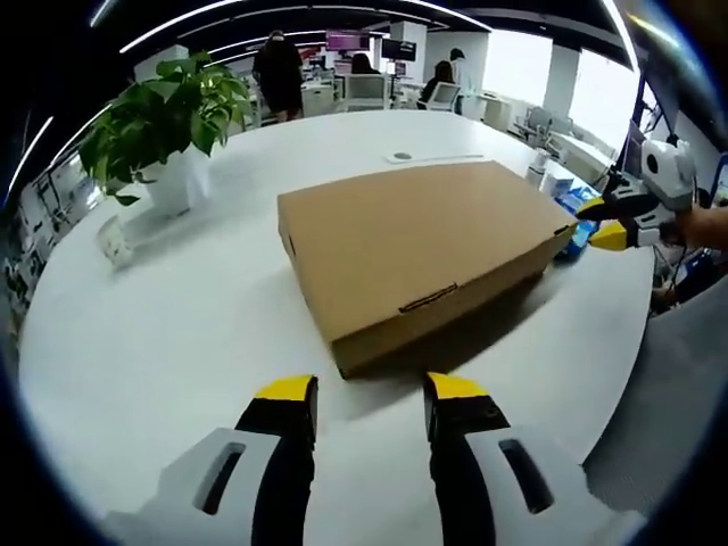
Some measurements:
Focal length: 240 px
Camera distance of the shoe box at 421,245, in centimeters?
16.2 cm

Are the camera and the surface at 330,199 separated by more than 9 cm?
Yes

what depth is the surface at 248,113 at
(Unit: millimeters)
366 mm

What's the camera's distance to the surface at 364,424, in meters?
0.162 m

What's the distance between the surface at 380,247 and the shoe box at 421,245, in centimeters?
2.8 cm

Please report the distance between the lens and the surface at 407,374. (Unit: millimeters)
191 mm

